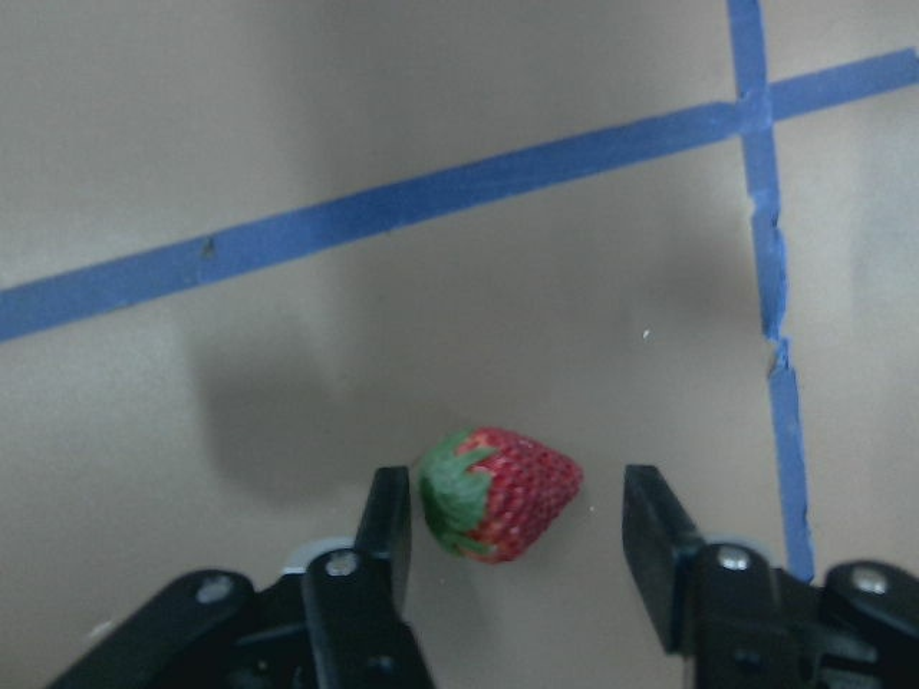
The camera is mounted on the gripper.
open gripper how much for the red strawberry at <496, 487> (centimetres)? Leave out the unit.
3.1
